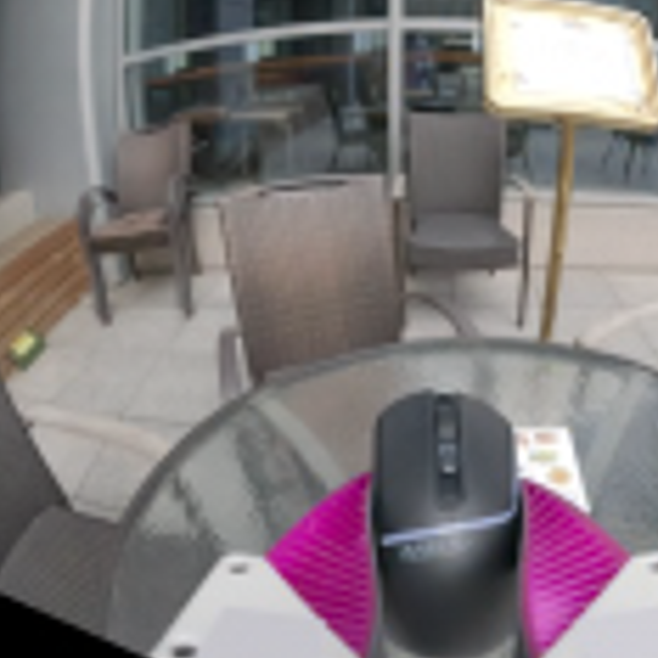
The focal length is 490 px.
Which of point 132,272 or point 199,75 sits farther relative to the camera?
point 132,272

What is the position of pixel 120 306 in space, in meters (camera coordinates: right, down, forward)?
(-1.303, -0.113, 2.847)

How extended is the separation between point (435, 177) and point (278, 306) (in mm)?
1401

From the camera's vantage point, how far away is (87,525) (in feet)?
3.083

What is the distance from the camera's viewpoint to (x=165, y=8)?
2578mm

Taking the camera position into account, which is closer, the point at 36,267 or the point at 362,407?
the point at 362,407

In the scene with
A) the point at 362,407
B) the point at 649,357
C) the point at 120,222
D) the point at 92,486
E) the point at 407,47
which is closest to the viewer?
the point at 362,407

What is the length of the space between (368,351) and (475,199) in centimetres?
188.7

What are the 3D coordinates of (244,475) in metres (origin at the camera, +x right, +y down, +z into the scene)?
(-0.117, 0.190, 0.623)

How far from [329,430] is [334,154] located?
2.494 metres

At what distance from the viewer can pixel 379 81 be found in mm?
2582

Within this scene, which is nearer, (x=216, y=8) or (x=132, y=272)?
(x=216, y=8)

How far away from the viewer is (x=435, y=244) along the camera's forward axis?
2.134 meters

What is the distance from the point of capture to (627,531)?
0.451 m

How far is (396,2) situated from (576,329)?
2.006m

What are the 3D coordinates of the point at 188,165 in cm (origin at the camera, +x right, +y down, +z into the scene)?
(-87.4, -93.4, 274.1)

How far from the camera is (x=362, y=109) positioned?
8.823ft

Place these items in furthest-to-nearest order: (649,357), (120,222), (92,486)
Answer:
1. (120,222)
2. (649,357)
3. (92,486)

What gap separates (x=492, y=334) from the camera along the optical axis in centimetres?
221.4

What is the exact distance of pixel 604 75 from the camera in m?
0.871

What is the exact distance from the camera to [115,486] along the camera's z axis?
5.144 feet

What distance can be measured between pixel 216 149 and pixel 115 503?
231.8 centimetres

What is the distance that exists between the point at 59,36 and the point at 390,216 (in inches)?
105.57
